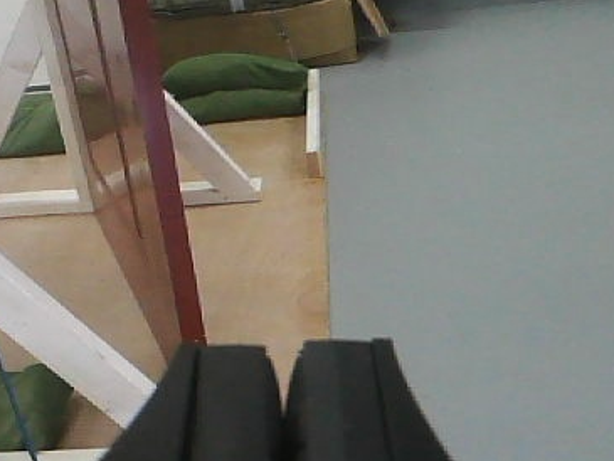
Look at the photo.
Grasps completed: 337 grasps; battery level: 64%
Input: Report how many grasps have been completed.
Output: 337 grasps have been completed.
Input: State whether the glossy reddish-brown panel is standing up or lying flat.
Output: The panel is standing upright.
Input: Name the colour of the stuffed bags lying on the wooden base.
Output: Dark green
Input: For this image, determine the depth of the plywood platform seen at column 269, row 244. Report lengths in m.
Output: 1.95
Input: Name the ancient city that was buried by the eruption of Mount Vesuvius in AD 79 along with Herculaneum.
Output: Pompeii
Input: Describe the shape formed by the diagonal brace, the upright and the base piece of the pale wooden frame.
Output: A triangle
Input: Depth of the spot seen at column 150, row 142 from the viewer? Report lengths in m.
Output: 1.16
